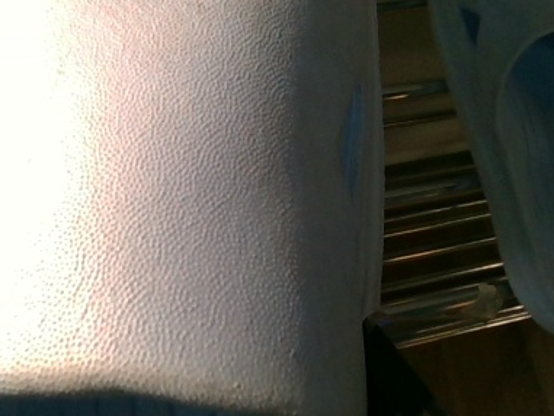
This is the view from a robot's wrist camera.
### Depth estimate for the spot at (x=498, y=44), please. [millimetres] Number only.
260

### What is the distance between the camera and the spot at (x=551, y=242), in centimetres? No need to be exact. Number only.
25

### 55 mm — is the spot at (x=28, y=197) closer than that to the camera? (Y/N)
N.

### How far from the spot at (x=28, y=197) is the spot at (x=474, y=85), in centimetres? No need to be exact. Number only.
24

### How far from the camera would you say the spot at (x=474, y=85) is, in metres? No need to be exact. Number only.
0.27

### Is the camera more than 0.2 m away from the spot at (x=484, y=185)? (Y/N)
Y.

